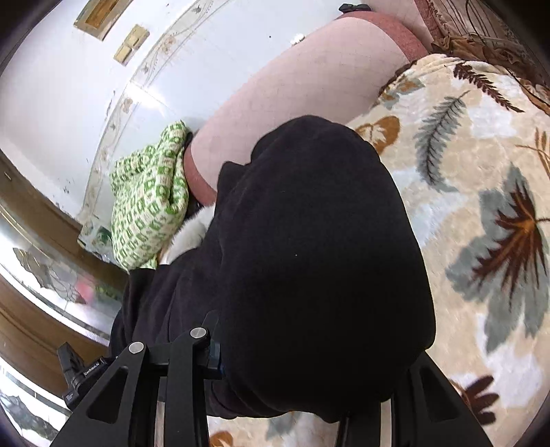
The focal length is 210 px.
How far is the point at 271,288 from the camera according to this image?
2.92 inches

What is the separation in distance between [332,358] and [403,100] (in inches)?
17.57

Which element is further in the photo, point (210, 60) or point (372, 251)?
point (210, 60)

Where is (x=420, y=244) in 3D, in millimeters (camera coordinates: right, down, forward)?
(146, 7, 170)

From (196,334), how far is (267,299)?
0.035m

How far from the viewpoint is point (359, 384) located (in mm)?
52

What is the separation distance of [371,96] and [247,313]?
509mm

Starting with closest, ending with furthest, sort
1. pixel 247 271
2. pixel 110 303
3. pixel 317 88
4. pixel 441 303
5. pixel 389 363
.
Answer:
pixel 389 363 < pixel 247 271 < pixel 441 303 < pixel 317 88 < pixel 110 303

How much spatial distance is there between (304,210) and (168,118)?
837mm

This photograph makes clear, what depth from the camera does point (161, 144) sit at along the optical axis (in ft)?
1.972

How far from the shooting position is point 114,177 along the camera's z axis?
0.728 metres

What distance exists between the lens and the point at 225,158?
1.656 ft

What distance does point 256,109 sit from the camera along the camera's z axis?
436 mm

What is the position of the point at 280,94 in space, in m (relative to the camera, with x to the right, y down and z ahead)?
(0.020, -0.327, 0.405)

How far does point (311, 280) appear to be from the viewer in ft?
0.232

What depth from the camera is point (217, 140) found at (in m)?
0.501

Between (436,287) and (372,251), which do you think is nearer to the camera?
(372,251)
